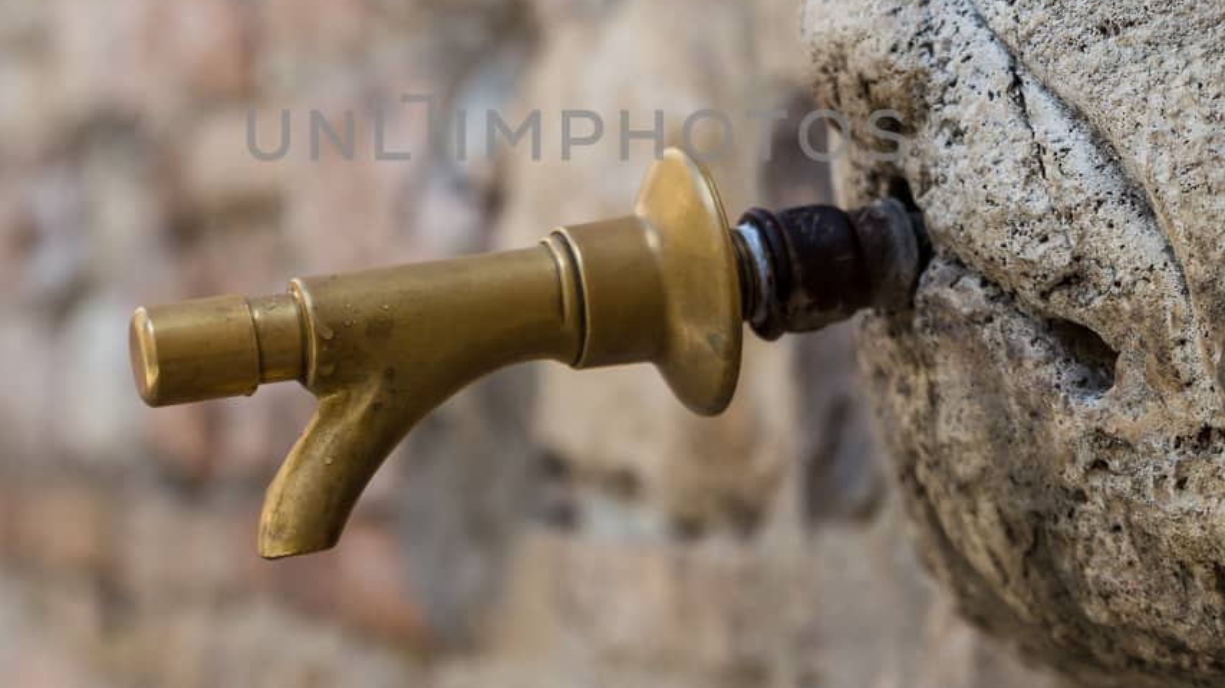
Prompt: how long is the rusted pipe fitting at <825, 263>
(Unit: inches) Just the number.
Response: 1.4

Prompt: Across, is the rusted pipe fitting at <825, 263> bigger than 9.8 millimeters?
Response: Yes.

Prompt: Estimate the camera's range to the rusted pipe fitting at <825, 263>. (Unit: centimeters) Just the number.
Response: 54.9

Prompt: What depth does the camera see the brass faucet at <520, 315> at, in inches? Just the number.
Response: 21.7

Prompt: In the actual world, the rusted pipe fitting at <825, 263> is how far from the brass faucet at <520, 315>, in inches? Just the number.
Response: 2.3

